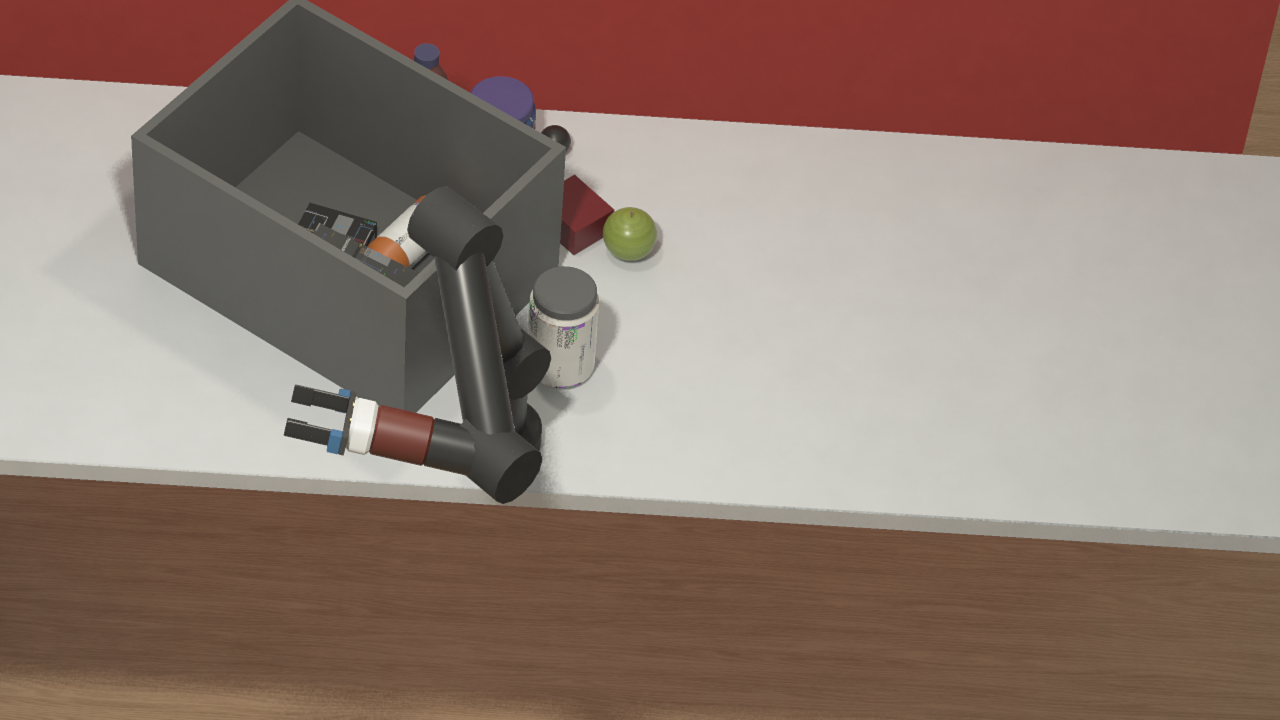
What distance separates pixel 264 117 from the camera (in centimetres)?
487.1

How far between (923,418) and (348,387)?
0.671m

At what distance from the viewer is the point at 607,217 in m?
4.857

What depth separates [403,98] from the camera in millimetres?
4787

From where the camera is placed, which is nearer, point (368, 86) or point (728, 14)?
point (368, 86)

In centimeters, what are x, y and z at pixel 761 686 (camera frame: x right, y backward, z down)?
(16.2, -540.1, 43.6)

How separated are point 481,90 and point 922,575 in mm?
1069

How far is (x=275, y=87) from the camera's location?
4.857 metres

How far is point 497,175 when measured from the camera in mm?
4767

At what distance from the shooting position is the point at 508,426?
167.94 inches

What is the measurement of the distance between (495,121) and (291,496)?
1029 mm

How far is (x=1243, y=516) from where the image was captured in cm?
465.5

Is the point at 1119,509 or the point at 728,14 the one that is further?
the point at 728,14

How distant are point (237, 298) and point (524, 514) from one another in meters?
0.947

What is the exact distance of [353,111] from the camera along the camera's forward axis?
4866 millimetres

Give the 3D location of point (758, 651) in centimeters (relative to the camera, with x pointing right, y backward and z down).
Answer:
(15.9, -543.9, 39.2)

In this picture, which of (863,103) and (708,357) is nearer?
(708,357)
